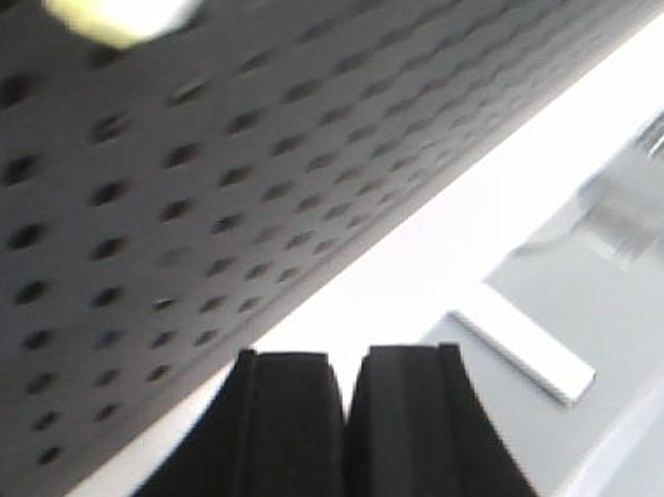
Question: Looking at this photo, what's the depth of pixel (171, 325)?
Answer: Approximately 0.225 m.

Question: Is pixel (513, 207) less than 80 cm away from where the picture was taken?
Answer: Yep

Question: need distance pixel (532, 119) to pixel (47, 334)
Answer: Looks like 0.249 m.

